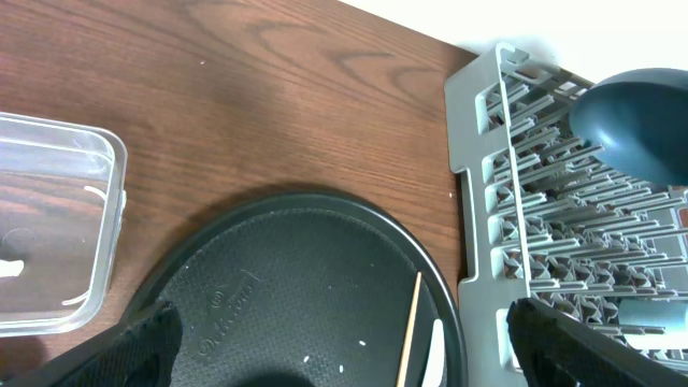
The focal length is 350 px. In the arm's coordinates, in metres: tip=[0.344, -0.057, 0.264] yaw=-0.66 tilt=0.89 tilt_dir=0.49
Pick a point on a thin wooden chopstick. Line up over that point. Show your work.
Thin wooden chopstick: pixel (419, 277)
Where the gripper would land: (215, 313)
Offset right in the picture ≈ 0.231 m
Offset up in the picture ≈ 0.042 m
Picture right, in the arm's axes = (cos(yaw), sin(yaw)) = (cos(-0.66), sin(-0.66)) = (0.790, -0.613)
Picture up, in the arm's axes = (-sin(yaw), cos(yaw)) = (0.613, 0.790)
Move = offset right · picture right + offset up · picture up = 0.231 · (0.790, -0.613) + 0.042 · (0.613, 0.790) = (0.208, -0.108) m
New position = tip + move = (0.344, -0.057) + (0.208, -0.108) = (0.552, -0.165) m
Distance to move = √(0.208² + (-0.108)²) = 0.234 m
Lined up before moving (within 0.02 m)? 0.234 ≥ 0.02, so no
